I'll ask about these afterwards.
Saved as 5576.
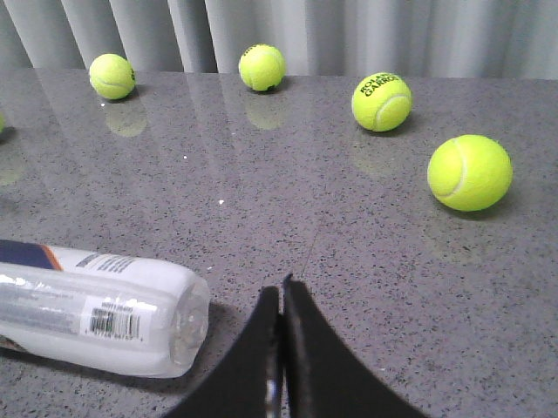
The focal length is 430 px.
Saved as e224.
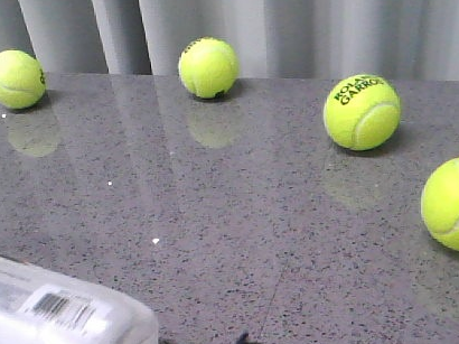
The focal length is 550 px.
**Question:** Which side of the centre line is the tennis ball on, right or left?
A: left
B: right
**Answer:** B

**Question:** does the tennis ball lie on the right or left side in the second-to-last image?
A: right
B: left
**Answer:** A

